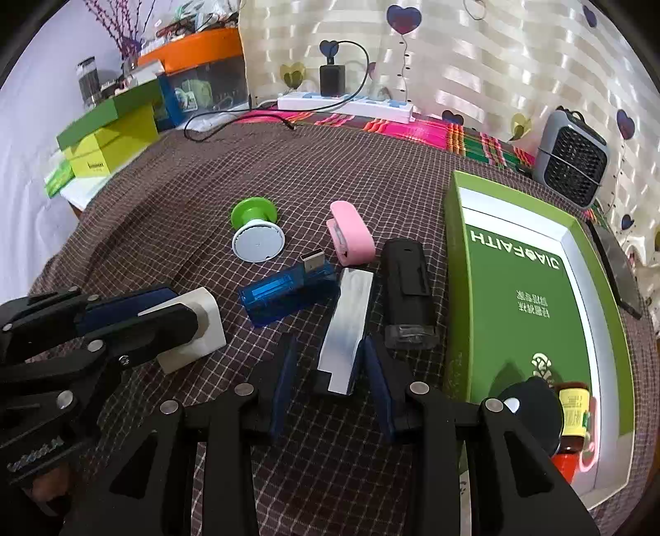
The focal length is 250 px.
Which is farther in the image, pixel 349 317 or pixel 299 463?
pixel 349 317

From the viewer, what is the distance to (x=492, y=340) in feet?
0.407

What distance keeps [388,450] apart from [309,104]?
0.501 meters

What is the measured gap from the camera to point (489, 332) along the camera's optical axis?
127mm

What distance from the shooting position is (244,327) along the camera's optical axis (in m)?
0.137

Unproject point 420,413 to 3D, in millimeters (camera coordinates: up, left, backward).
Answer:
(-44, -29, -69)

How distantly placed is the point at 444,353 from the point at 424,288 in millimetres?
38

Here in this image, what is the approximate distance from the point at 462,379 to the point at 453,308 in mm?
48

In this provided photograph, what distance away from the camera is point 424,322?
0.117 meters

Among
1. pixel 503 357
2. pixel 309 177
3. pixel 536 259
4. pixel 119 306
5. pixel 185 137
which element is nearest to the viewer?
pixel 119 306

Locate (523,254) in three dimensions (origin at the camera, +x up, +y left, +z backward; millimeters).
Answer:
(18, -164, -167)

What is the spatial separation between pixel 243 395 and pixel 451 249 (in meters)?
0.149

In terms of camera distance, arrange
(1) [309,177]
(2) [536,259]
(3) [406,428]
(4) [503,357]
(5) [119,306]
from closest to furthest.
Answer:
(3) [406,428] < (5) [119,306] < (4) [503,357] < (2) [536,259] < (1) [309,177]

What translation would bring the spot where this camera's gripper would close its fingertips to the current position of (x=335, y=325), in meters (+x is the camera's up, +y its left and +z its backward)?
(0.011, -0.002, -0.002)

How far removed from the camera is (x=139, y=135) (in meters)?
0.335

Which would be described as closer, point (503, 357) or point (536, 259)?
point (503, 357)

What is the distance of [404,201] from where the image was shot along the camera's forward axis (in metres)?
0.211

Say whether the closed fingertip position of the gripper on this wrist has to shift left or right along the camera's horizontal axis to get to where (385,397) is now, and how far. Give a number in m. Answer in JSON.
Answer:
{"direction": "right", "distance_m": 0.018}

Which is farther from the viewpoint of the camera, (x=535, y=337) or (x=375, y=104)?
(x=375, y=104)

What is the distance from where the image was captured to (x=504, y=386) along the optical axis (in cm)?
10.6

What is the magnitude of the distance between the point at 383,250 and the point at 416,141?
253 mm

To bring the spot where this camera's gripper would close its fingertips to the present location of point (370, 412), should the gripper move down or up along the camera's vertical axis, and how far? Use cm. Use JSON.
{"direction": "down", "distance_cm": 2.9}

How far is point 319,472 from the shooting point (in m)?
0.090

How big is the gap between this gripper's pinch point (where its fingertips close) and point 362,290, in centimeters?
3.7

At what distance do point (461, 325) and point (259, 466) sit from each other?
0.388ft

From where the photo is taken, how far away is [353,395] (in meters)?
0.115

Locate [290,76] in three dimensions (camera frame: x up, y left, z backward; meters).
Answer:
(0.465, 0.089, -0.451)
